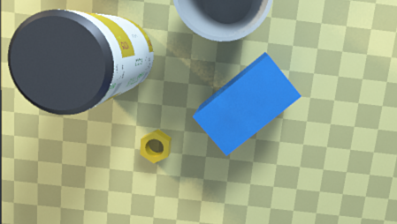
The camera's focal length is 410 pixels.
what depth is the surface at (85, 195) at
about 415mm
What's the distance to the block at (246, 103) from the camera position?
about 326mm
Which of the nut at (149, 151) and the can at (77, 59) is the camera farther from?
the nut
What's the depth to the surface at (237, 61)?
about 374mm
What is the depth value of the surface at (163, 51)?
about 380mm
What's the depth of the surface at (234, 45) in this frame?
about 372mm
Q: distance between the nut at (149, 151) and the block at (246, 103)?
about 114mm
